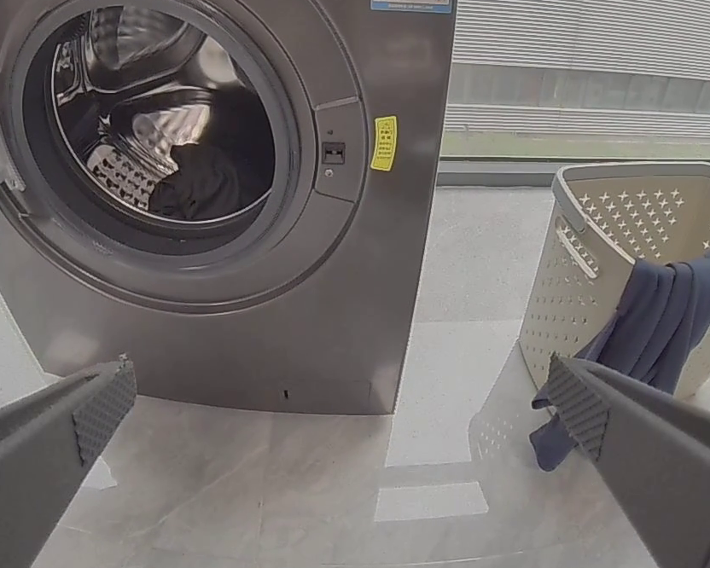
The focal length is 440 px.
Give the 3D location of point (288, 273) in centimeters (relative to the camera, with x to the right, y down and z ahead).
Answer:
(-7.6, -1.1, 50.8)

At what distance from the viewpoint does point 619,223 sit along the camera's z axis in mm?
725

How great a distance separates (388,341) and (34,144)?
49.0 centimetres

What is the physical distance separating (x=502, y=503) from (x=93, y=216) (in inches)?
26.66

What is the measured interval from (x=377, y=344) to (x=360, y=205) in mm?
221

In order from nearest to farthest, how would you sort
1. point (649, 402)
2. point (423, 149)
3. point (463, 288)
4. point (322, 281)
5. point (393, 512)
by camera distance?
point (649, 402), point (423, 149), point (322, 281), point (393, 512), point (463, 288)

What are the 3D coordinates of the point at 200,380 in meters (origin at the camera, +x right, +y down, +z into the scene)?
(-0.228, 0.153, 0.664)

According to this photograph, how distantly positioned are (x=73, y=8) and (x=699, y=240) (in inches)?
40.21

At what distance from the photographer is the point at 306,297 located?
0.53 m

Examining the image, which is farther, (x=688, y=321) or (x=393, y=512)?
(x=393, y=512)

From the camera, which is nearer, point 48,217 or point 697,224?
point 48,217

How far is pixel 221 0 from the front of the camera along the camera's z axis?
0.30m

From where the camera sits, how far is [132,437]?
0.67 m

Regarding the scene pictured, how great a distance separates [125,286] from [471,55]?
103.7 cm

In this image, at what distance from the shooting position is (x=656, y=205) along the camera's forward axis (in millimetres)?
712

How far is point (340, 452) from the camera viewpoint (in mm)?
691

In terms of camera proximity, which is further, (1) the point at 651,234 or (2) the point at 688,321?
(1) the point at 651,234

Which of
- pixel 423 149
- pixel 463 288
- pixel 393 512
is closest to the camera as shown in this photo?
pixel 423 149

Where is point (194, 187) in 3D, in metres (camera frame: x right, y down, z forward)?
(-0.212, -0.120, 0.551)

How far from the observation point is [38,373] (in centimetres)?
71.6

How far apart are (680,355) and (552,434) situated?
20.1 centimetres

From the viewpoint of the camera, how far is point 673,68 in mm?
1114

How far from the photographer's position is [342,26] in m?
0.31
